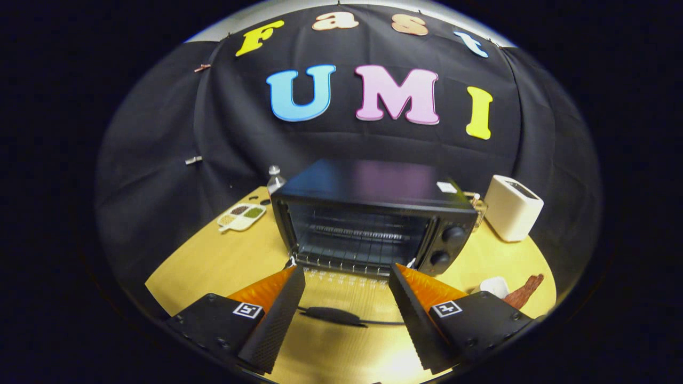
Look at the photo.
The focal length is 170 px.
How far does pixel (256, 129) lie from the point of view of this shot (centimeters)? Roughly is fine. It's 70 centimeters away.
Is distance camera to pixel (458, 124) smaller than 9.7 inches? No
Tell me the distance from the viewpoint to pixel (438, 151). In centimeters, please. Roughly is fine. Estimated at 66 centimeters.
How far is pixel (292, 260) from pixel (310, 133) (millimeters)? Around 610 millimeters.
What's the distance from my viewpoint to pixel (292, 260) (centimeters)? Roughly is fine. Pixel (292, 260) sits about 32 centimeters away.
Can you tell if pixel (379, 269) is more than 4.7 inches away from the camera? Yes
